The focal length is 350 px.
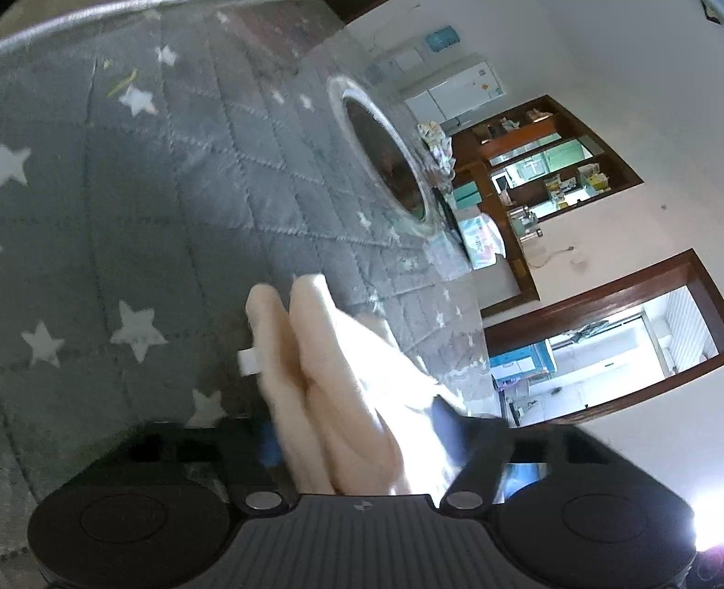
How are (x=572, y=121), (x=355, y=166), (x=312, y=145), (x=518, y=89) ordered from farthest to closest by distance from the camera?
(x=518, y=89)
(x=572, y=121)
(x=355, y=166)
(x=312, y=145)

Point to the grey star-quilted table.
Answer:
(130, 223)

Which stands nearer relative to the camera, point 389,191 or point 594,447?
point 594,447

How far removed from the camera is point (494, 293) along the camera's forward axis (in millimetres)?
2551

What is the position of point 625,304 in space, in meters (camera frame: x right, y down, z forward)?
(1.905, 0.038, 1.964)

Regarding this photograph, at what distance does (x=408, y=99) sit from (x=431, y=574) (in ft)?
14.315

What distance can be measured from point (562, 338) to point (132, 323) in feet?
13.533

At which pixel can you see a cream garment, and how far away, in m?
(344, 386), 0.115 m

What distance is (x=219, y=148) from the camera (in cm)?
19.8

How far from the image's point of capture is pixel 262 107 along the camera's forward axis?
0.849ft

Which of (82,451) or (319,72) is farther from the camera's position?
(319,72)

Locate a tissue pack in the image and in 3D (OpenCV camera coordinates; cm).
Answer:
(483, 237), at (26.8, -12.8, 72.8)

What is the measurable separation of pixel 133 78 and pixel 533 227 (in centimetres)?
271.7

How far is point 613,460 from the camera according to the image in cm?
6.0

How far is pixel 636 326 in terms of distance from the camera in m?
3.125

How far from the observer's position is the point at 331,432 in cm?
11.2

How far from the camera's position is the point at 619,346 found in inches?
126.52

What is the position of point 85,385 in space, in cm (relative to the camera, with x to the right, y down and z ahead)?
(-9.9, 3.0, 9.1)

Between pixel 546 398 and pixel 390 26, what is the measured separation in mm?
4992

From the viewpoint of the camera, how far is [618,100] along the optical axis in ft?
8.767
